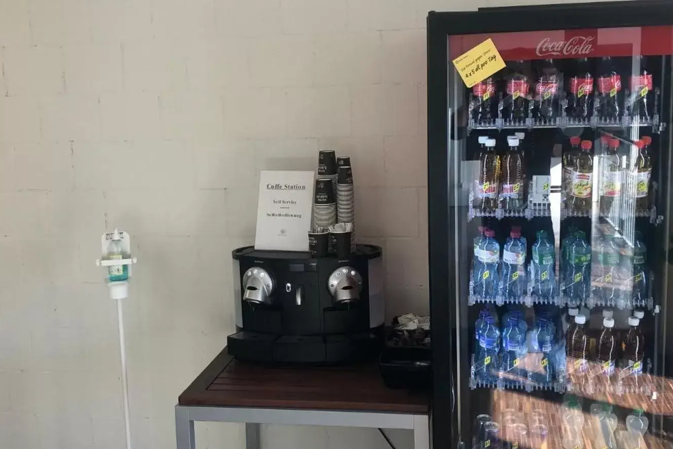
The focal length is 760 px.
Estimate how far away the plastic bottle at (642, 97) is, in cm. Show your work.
Endpoints: (643, 70), (640, 123)
Physical span ≈ 15.5 cm
Span in the image = √((643 - 640)² + (123 - 70)²) = 53 px
Distance = focal length × physical span / span in the image = 760 × 15.5 / 53 = 222.3 cm
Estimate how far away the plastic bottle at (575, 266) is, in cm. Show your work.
Endpoints: (576, 227), (574, 306)
Physical span ≈ 24.3 cm
Span in the image = √((576 - 574)² + (306 - 227)²) = 79 px
Distance = focal length × physical span / span in the image = 760 × 24.3 / 79 = 233.8 cm
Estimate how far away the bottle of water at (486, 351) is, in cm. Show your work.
Endpoints: (489, 306), (484, 386)
Physical span ≈ 25.4 cm
Span in the image = √((489 - 484)² + (386 - 306)²) = 80 px
Distance = focal length × physical span / span in the image = 760 × 25.4 / 80 = 241.3 cm
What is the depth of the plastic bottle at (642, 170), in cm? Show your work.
Endpoints: (644, 135), (641, 216)
Physical span ≈ 23.7 cm
Span in the image = √((644 - 641)² + (216 - 135)²) = 81 px
Distance = focal length × physical span / span in the image = 760 × 23.7 / 81 = 222.4 cm
